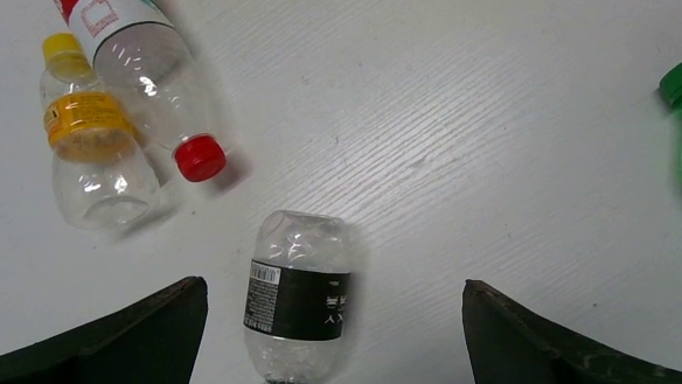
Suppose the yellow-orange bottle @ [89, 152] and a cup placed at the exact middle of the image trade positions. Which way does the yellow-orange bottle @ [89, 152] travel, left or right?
right

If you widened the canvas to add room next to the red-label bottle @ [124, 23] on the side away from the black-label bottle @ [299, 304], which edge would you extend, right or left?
left

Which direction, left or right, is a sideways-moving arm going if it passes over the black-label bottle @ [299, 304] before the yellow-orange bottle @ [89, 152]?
left

